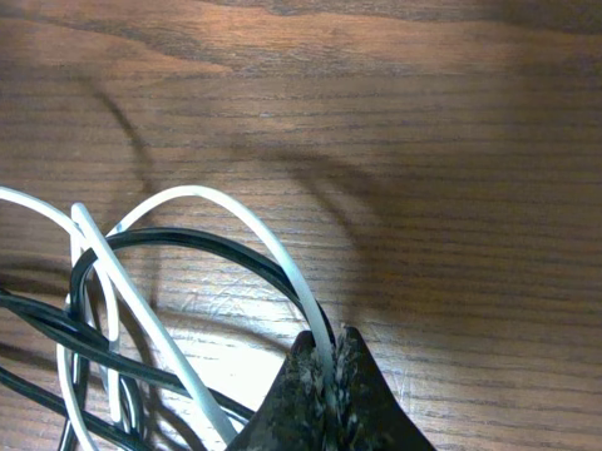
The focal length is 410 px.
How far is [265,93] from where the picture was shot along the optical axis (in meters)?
0.138

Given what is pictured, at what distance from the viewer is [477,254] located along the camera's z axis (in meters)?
0.126

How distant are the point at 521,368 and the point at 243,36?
0.142 metres

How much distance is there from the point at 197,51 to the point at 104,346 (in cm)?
10.7

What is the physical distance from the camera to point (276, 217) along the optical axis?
0.452ft

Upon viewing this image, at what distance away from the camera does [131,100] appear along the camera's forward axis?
5.80 inches

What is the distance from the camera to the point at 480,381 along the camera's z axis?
0.412ft

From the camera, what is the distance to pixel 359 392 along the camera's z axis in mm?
63

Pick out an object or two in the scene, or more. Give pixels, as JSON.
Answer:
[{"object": "white cable", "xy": [225, 201]}]

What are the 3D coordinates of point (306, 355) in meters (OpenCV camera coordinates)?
(0.001, 0.025, 0.078)

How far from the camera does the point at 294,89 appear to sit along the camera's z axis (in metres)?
0.137

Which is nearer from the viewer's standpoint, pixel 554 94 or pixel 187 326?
pixel 554 94

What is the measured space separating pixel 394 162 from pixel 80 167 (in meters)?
0.112

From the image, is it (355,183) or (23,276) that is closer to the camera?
(355,183)

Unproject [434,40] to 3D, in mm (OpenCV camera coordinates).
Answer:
(43, -60, 128)

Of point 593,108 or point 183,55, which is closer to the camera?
point 593,108

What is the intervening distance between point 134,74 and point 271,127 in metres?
0.054

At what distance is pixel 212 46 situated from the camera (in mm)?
142
